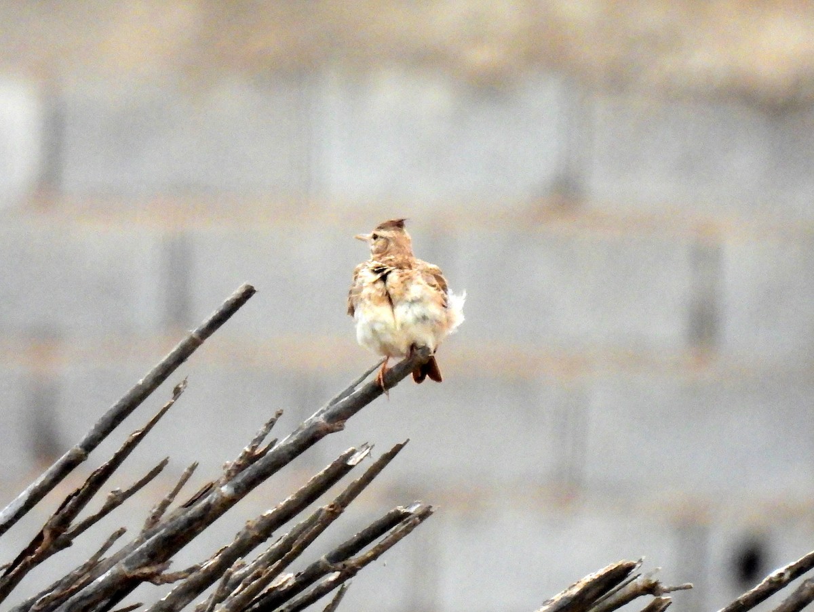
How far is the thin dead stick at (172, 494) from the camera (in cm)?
1616.0
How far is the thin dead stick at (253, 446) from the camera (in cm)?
1546.7
